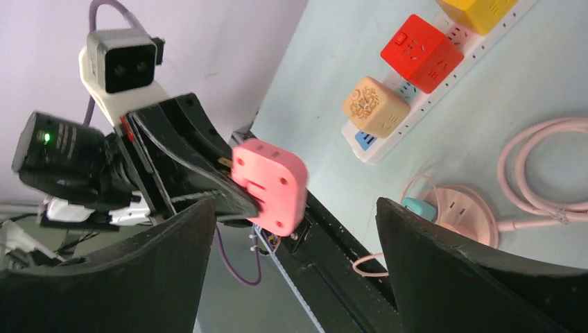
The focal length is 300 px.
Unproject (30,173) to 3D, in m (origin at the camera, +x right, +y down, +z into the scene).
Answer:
(-0.222, 0.005, 0.246)

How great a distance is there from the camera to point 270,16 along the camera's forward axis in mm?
727

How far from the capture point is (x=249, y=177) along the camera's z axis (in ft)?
0.690

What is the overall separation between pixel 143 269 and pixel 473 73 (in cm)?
41.7

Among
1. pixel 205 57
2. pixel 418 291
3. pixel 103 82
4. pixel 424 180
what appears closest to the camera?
pixel 418 291

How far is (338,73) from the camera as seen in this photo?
0.556 metres

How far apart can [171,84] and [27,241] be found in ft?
1.522

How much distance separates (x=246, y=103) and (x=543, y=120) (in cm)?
65.1

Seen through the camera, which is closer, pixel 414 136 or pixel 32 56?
pixel 414 136

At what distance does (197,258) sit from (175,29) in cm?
65.7

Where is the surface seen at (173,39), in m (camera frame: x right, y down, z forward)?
(-0.269, -0.280, 0.648)

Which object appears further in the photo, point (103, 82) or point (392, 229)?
point (103, 82)

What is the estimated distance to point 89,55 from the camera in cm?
22.5

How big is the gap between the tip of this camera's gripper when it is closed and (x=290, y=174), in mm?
45

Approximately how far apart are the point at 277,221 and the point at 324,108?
38.7 cm

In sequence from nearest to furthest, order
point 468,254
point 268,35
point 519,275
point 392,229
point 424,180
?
point 519,275 → point 468,254 → point 392,229 → point 424,180 → point 268,35

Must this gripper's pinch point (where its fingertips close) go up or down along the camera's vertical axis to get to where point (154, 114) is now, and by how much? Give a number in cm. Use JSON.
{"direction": "up", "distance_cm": 5.9}

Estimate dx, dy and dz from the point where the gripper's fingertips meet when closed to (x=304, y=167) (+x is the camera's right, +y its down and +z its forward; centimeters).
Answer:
(0.6, -1.7, 5.1)

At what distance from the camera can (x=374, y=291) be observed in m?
0.418

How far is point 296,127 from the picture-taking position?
625 mm

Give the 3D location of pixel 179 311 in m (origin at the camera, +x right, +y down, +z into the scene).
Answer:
(-0.040, 0.049, 0.101)

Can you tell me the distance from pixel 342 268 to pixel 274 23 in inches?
23.61

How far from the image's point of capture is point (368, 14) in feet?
1.724

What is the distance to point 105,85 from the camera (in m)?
0.229

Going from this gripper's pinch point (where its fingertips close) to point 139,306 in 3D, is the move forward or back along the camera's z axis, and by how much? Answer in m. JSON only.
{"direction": "back", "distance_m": 0.074}

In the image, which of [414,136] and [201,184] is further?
[414,136]

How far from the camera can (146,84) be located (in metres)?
0.256
